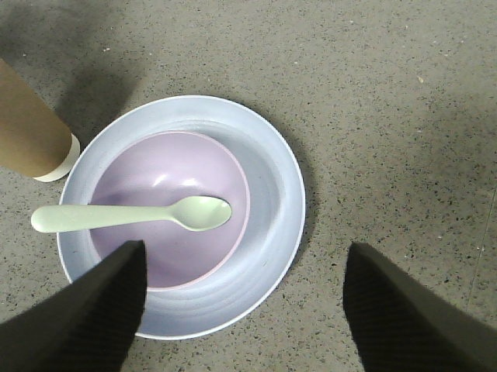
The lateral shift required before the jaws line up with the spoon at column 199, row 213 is 4.1 centimeters to the left.
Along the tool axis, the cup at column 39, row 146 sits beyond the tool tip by 22.9 centimeters.
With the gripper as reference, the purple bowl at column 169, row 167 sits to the left.
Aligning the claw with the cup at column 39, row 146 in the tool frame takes 18.3 centimeters to the left and 3.0 centimeters down.
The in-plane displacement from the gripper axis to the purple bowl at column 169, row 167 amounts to 7.1 centimeters to the left and 5.2 centimeters down.
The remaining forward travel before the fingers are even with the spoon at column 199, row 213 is 20.3 centimeters.
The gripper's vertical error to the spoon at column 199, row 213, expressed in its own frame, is 8.4 centimeters down.
